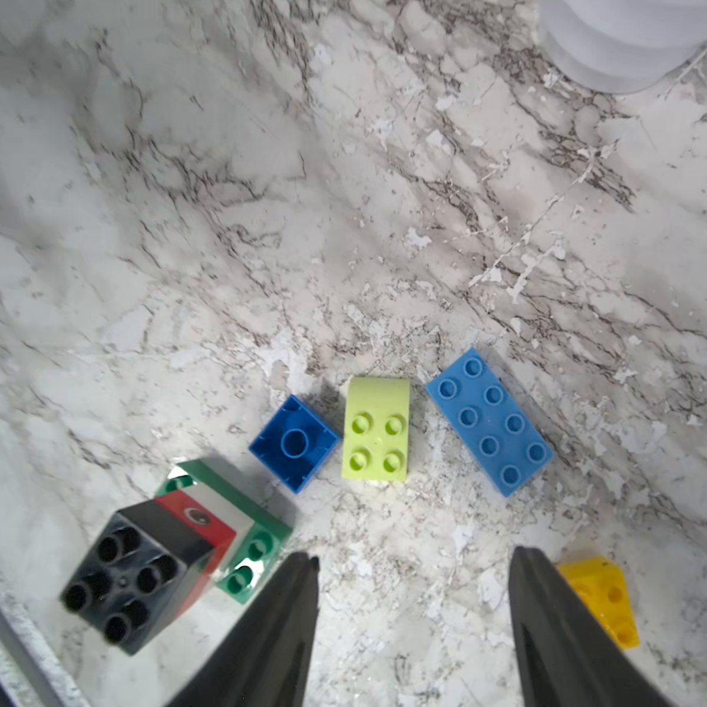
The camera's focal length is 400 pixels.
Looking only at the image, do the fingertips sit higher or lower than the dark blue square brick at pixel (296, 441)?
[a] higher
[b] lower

b

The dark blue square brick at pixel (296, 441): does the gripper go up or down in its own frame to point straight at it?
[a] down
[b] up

a

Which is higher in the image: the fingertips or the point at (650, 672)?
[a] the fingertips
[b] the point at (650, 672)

a

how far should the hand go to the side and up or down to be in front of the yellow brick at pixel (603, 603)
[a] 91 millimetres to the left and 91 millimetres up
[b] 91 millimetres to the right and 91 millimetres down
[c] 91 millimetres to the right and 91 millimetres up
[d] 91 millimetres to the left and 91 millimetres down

b

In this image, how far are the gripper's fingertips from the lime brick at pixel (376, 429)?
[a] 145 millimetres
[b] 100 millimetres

b

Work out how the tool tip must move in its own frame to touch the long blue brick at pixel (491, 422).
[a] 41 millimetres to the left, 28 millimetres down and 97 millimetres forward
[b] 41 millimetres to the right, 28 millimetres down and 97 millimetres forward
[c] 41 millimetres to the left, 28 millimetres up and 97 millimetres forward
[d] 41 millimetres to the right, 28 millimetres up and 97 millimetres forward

b

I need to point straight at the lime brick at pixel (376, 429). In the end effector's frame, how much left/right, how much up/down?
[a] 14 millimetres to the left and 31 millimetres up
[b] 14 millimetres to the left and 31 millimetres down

b

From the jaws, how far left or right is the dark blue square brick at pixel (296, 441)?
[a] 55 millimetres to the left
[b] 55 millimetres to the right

a

